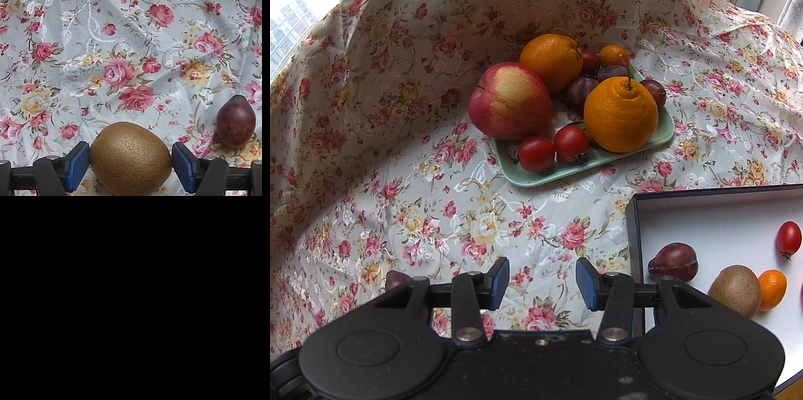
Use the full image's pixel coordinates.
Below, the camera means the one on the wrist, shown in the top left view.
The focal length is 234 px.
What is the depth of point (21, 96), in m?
0.209
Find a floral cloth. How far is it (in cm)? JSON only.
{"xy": [130, 29], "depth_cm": 21.2}
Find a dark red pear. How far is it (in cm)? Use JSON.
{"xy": [235, 121], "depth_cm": 16.6}
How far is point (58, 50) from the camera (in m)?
0.217
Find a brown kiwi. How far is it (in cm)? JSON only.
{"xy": [130, 159], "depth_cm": 13.0}
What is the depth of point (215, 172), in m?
0.088
